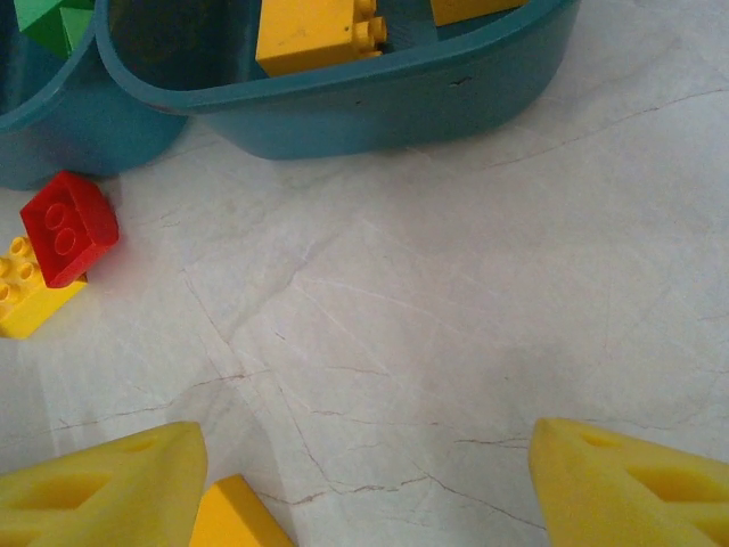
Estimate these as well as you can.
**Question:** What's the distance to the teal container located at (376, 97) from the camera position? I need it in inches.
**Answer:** ~5.1 inches.

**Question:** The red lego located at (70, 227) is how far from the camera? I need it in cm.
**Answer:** ~20.4 centimetres.

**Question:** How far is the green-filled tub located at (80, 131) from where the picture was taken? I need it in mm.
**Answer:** ~180 millimetres.

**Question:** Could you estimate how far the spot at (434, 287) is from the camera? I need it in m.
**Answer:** ~0.163 metres.

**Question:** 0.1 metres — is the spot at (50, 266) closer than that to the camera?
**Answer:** Nope.

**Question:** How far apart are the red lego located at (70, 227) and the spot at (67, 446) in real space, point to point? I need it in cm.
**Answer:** ~10.1 centimetres.

